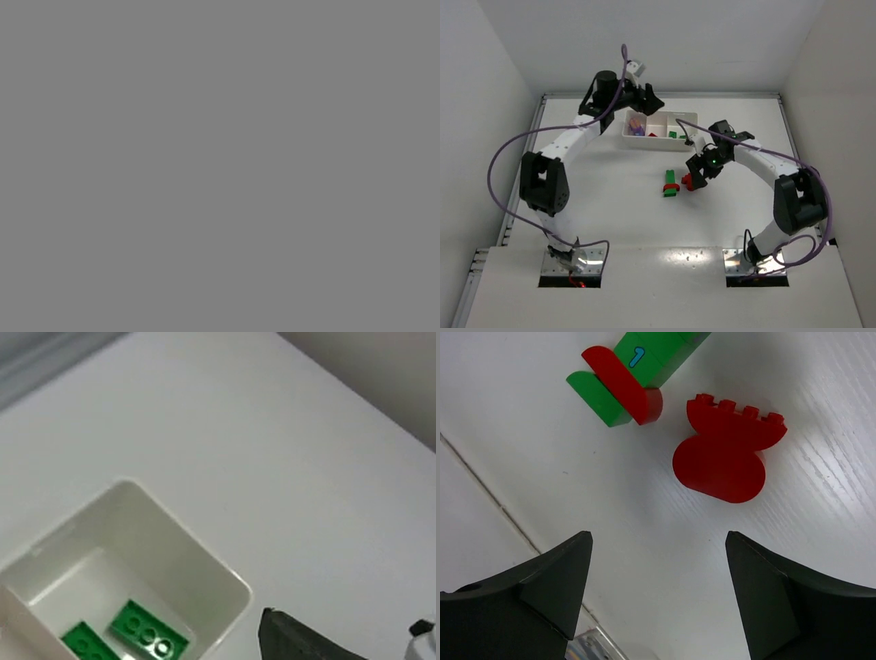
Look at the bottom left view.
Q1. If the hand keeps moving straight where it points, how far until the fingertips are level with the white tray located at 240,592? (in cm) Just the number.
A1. 14.8

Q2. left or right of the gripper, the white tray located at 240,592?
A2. right

